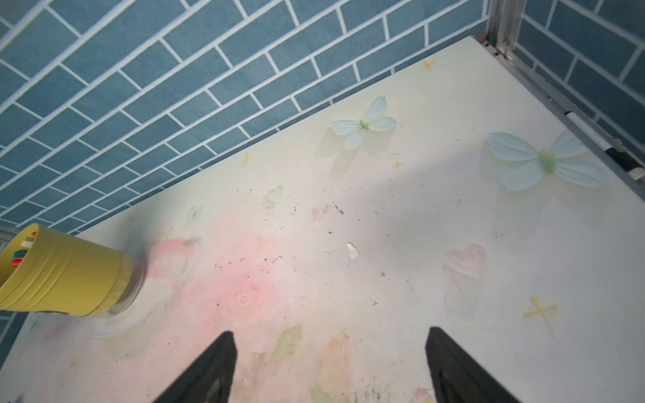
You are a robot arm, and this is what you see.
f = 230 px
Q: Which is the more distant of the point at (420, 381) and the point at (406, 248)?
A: point at (406, 248)
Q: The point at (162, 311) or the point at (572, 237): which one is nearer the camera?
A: point at (572, 237)
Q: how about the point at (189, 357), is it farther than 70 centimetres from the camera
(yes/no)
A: no
